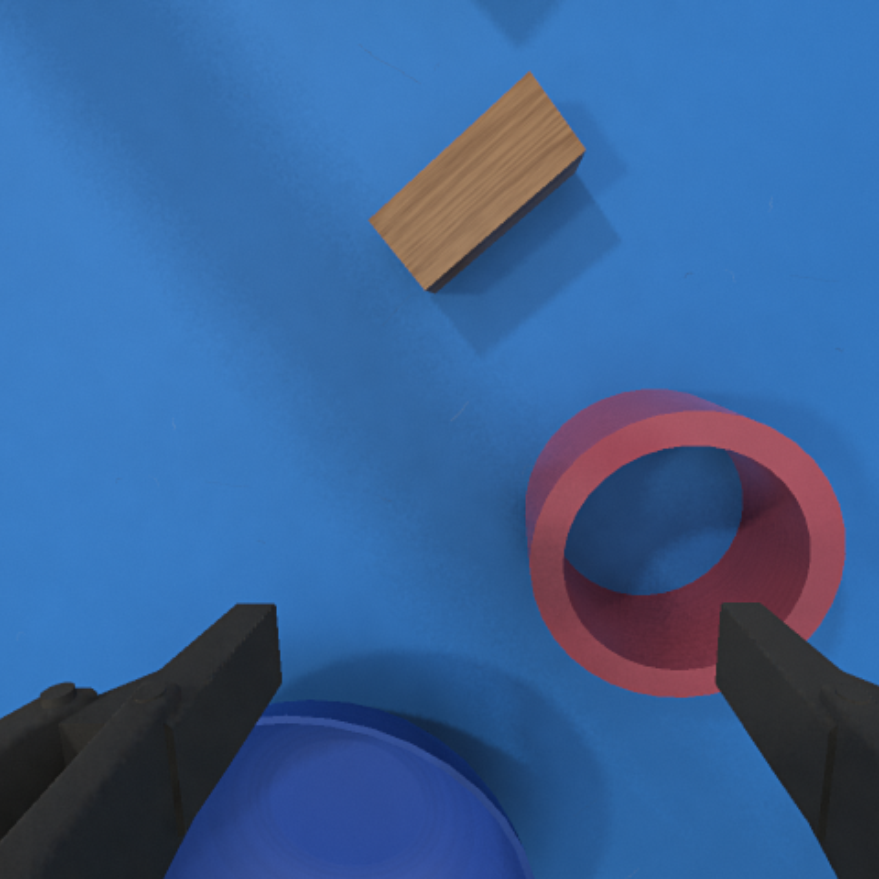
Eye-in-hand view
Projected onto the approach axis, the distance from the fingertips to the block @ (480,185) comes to 2.4 inches.
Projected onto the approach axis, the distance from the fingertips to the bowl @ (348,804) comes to 3.9 inches.
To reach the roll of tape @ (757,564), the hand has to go right.
